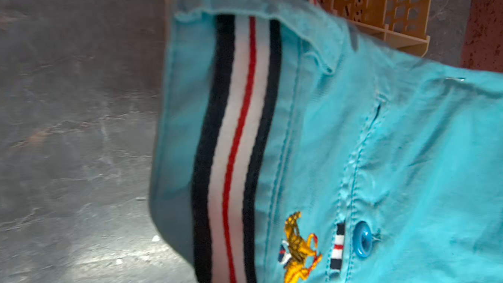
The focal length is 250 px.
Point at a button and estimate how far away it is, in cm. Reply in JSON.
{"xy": [362, 239], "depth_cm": 16.5}
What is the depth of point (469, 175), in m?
0.186
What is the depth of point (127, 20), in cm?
27.5
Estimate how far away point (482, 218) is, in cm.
19.1
